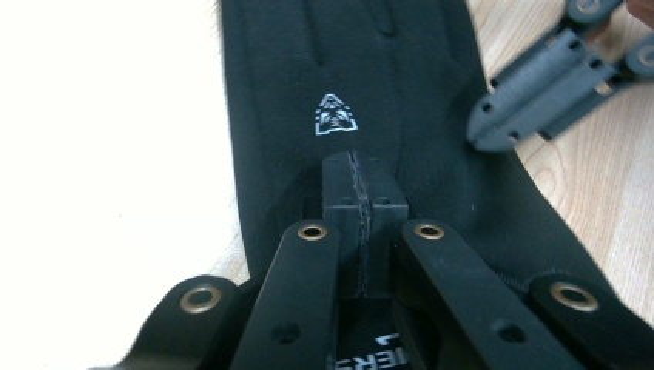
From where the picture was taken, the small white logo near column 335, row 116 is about 11.6 cm away.
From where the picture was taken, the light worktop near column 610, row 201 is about 14.4 cm away.
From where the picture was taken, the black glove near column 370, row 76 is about 12.9 cm away.
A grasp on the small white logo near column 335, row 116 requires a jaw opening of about 1.3 cm.
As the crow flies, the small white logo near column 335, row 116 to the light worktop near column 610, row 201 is 12.7 cm.
